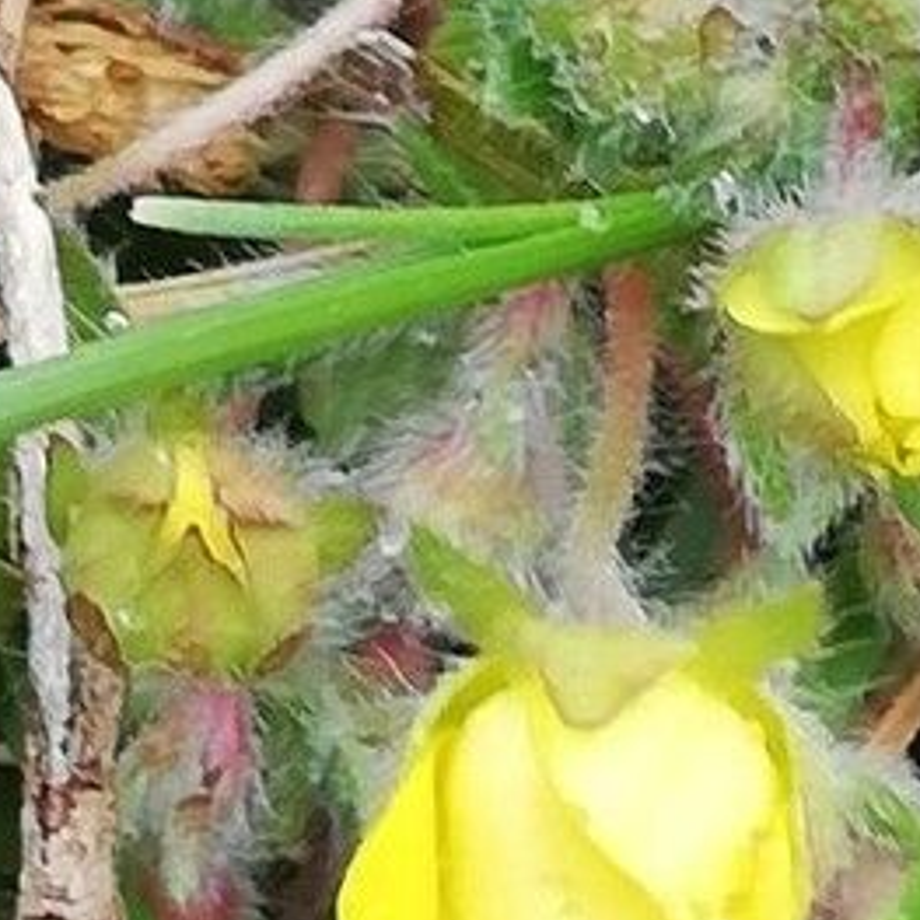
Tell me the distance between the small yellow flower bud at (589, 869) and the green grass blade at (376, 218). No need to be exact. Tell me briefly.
Roughly 0.02m in a straight line.
